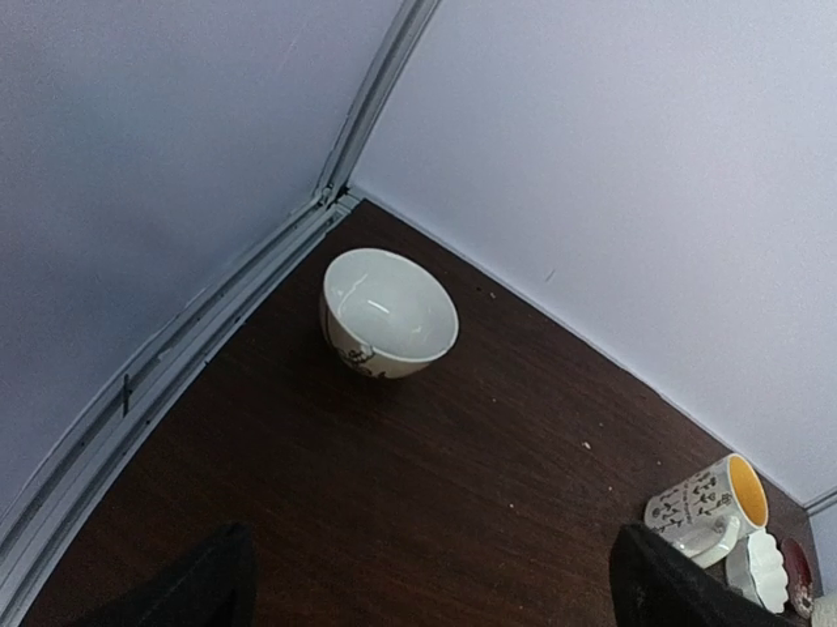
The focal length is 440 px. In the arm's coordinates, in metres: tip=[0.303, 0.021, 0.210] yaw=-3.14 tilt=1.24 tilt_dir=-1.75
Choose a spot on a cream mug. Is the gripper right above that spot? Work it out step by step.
Cream mug: pixel (716, 508)
Spot straight below the gripper: (281, 613)
Offset right in the image: about 0.365 m
Offset up in the image: about 0.088 m
Image right, in the arm's axes = (cos(yaw), sin(yaw)) = (cos(-3.14), sin(-3.14)) = (-1.000, -0.002)
Image up, in the arm's axes = (-sin(yaw), cos(yaw)) = (0.002, -1.000)
Move = offset right * image right + offset up * image up = 0.365 * (-1.000, -0.002) + 0.088 * (0.002, -1.000) = (-0.365, -0.089) m
New position = tip + move = (0.303, 0.021) + (-0.365, -0.089) = (-0.062, -0.068) m
Distance to move = sqrt((-0.365)^2 + (-0.089)^2) = 0.376 m
Lined up (within 0.02 m)? 0.376 >= 0.02, so no
